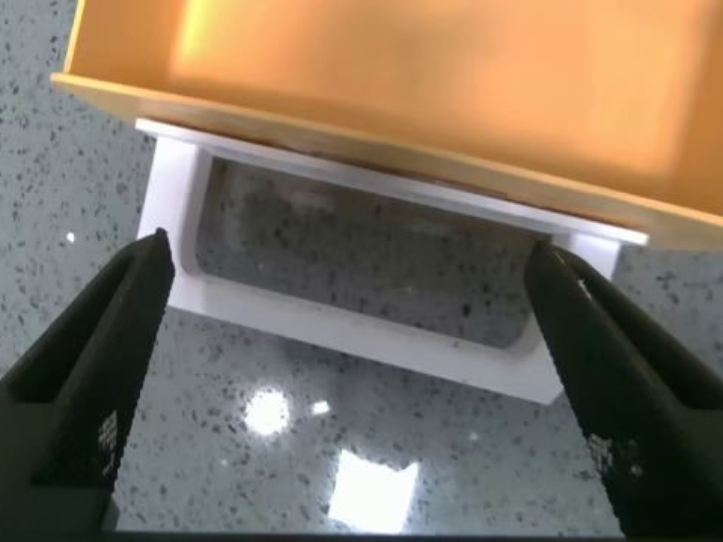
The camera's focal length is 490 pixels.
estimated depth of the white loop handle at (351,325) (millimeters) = 157
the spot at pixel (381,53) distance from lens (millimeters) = 184
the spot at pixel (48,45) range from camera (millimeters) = 186
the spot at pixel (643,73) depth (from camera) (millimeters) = 184
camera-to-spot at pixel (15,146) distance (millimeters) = 186
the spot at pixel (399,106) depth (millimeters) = 183
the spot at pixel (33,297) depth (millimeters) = 186
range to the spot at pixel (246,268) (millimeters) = 187
